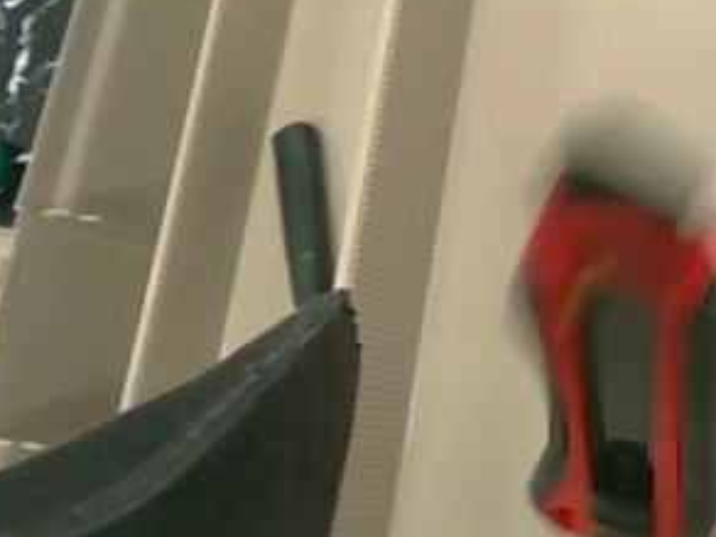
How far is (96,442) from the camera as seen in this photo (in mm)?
101

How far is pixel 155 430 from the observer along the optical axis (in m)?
0.102

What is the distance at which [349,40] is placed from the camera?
0.421 meters

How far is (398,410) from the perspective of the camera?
295 millimetres

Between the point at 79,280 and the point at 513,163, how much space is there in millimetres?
293

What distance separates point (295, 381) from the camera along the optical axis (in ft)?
0.416

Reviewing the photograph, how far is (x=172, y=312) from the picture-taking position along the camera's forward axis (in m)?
0.403

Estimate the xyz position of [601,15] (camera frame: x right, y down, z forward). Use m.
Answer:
(0.069, -0.071, 0.291)

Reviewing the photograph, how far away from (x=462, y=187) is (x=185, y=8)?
12.14 inches

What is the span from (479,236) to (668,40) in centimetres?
7.6

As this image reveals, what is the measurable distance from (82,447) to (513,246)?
8.04 inches

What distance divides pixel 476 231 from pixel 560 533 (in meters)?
0.084

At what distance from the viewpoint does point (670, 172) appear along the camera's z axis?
0.889ft

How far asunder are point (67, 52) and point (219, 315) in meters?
0.183

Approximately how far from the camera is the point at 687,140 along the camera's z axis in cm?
27.0

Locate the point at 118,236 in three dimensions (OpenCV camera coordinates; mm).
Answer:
(-109, -16, 536)

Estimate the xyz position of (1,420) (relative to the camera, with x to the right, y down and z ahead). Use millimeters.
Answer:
(-150, 65, 511)

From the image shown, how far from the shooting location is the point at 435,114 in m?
0.302
